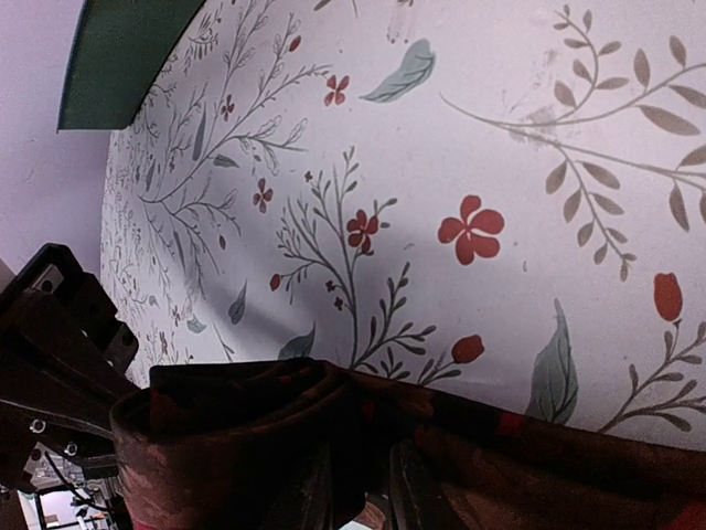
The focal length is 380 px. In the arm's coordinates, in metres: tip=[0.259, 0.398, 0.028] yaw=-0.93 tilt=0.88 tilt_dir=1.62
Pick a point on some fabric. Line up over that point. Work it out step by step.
Fabric: pixel (212, 441)
Where the gripper would land: (360, 455)
Offset right in the image ~ -0.002 m
Offset up in the image ~ 0.017 m
Image right, in the arm's axes = (cos(yaw), sin(yaw)) = (cos(-0.93), sin(-0.93)) = (0.598, -0.802)
Image up, in the arm's axes = (-sin(yaw), cos(yaw)) = (0.802, 0.598)
Move = offset right * image right + offset up * image up = -0.002 * (0.598, -0.802) + 0.017 * (0.802, 0.598) = (0.012, 0.012) m
Goal = tip + move = (0.259, 0.398) + (0.012, 0.012) = (0.271, 0.410) m
Distance to move = sqrt(0.012**2 + 0.012**2) = 0.017 m
Lined up before moving (within 0.02 m)? 0.017 < 0.02, so yes
